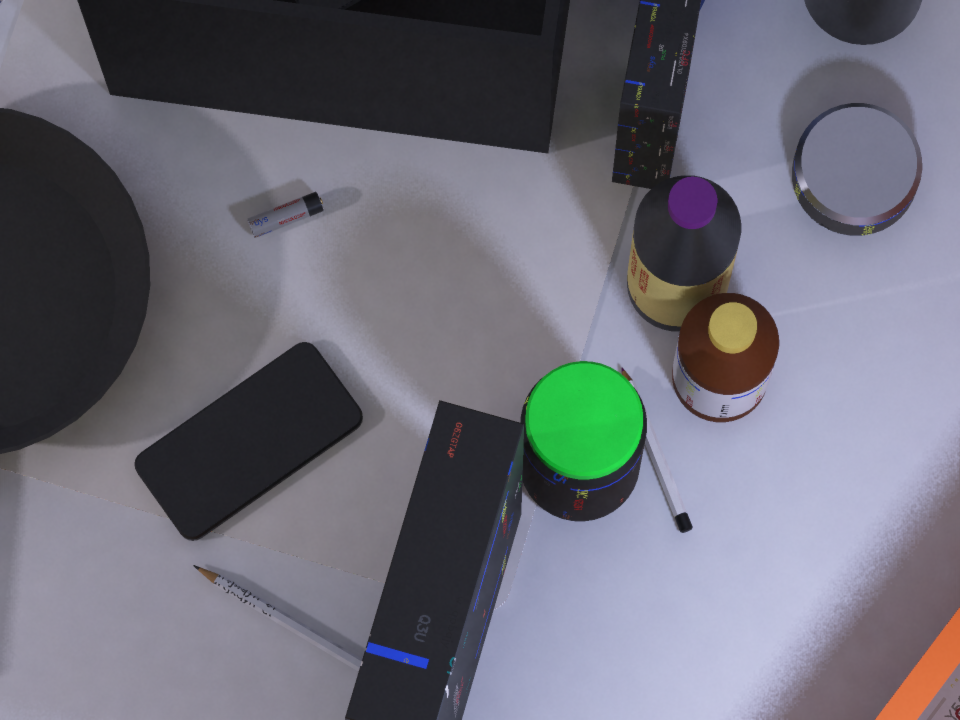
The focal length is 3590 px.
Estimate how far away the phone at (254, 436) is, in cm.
237.1
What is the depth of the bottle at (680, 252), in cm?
227.8
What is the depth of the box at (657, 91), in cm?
223.6
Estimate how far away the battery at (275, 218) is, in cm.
240.9
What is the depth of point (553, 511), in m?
2.344
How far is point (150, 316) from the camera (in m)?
2.397
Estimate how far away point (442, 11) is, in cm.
244.2
